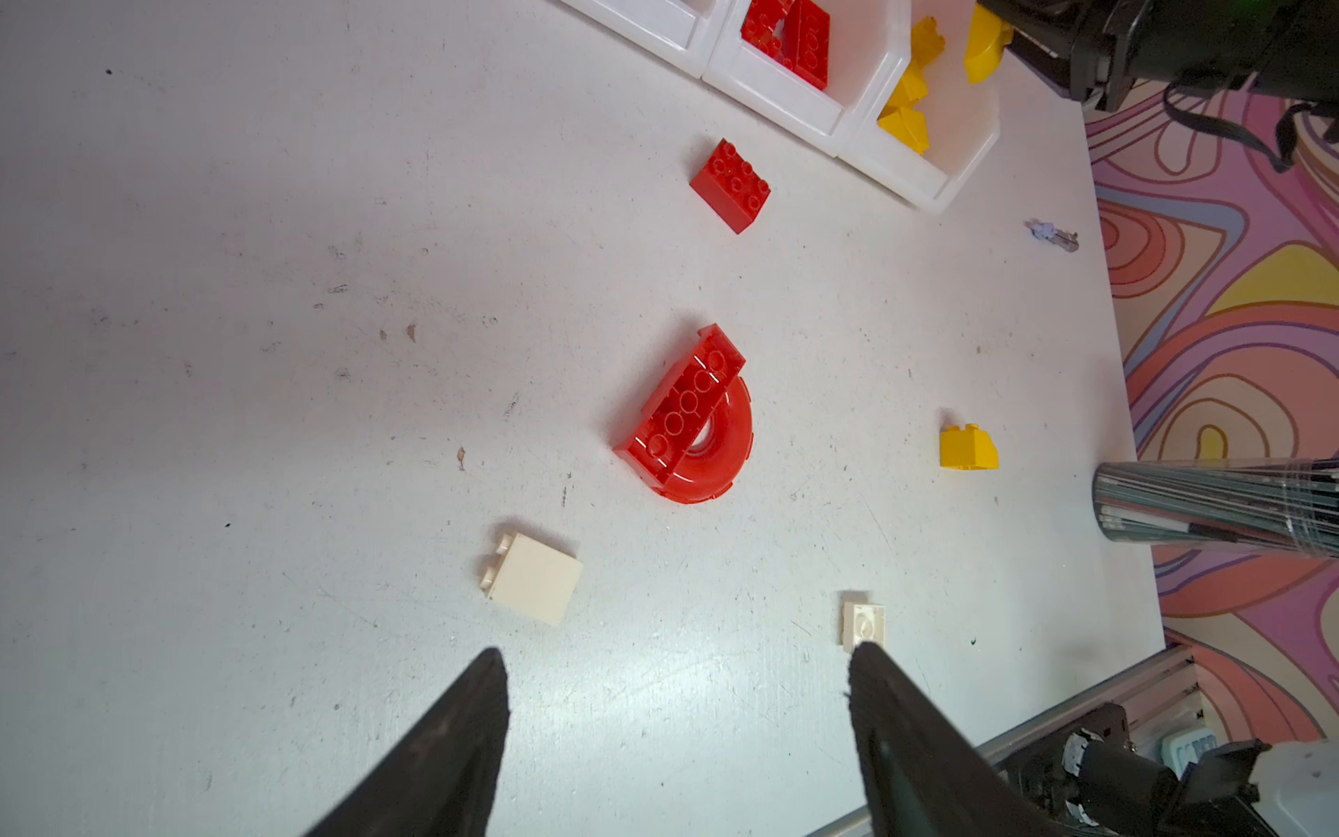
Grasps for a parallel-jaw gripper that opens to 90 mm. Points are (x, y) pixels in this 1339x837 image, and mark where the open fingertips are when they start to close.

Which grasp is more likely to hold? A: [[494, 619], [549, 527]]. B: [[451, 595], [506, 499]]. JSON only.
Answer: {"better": "A", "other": "slips"}

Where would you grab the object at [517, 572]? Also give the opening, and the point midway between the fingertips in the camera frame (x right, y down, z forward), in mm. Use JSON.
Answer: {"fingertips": [[504, 631], [552, 522]], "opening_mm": 53, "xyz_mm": [-73, 79, 241]}

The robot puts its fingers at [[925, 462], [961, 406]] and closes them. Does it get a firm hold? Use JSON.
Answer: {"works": false, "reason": "slips"}

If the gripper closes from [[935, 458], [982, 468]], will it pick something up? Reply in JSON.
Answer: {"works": true}

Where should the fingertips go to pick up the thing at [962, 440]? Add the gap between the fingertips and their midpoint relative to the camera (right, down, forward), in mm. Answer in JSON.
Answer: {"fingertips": [[954, 414], [962, 481]], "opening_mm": 55, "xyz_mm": [251, 30, 409]}

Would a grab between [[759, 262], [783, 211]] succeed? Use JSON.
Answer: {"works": false, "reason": "misses"}

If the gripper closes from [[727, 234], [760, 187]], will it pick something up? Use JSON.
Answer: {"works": true}

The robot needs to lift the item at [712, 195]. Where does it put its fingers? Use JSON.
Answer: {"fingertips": [[683, 149], [766, 232]]}

